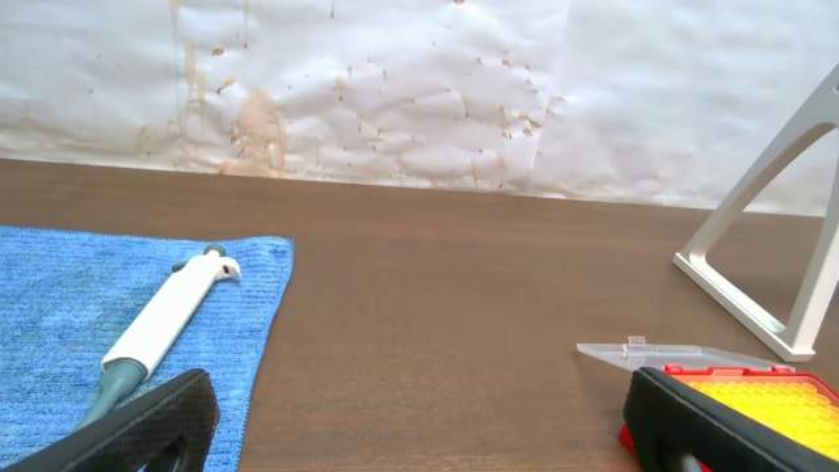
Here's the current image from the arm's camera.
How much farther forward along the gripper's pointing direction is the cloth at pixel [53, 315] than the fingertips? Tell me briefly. 6.9 in in the pointing direction.
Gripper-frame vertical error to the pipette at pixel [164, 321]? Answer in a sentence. It's 4.6 in down in the gripper's frame.
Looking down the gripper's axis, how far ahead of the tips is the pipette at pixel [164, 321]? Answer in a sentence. I'd say 6.4 in.
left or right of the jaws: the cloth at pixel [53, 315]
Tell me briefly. Left!
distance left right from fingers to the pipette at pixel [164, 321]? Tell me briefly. 7.4 in to the left.
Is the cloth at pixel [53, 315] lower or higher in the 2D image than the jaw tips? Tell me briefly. The cloth at pixel [53, 315] is higher in the 2D image.
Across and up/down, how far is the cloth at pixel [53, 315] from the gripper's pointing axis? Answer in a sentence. You'd move 11.3 in to the left and 4.9 in down.
